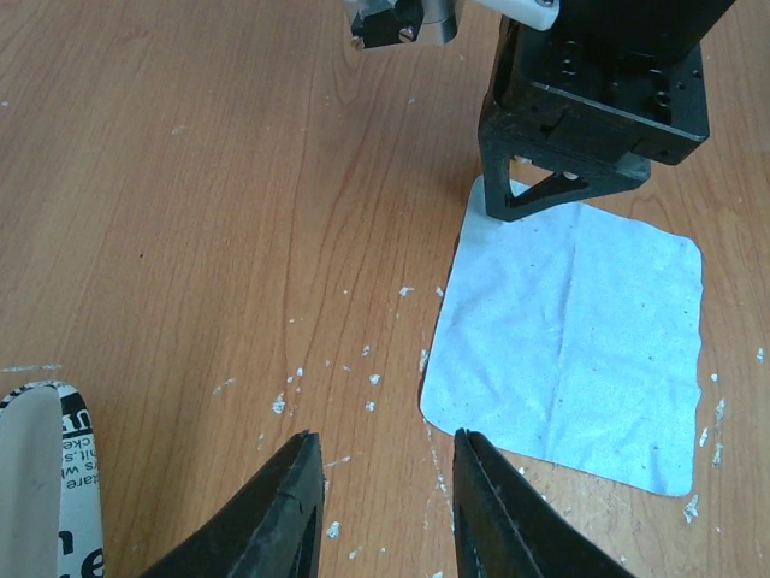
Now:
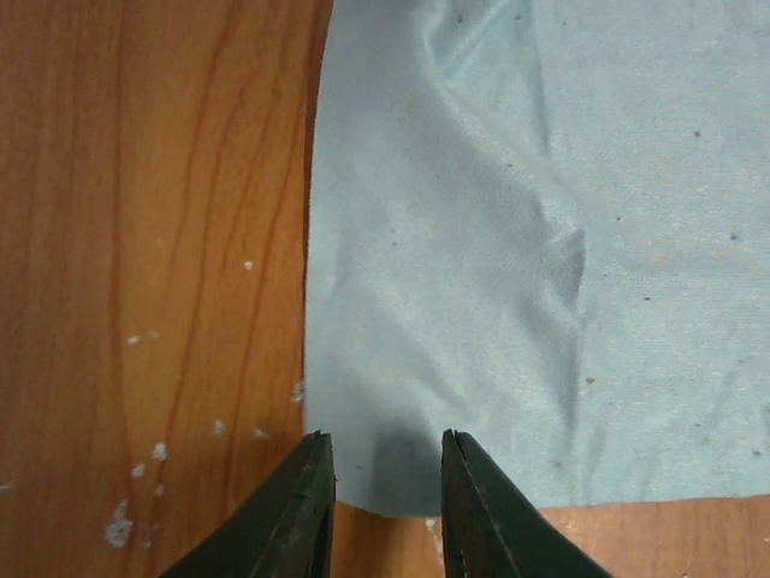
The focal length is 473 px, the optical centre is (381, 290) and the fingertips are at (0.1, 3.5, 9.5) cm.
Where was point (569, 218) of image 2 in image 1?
[557, 323]
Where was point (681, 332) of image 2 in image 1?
[613, 394]
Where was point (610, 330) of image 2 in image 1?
[574, 380]
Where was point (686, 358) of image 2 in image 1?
[614, 407]
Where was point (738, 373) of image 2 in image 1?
[640, 423]
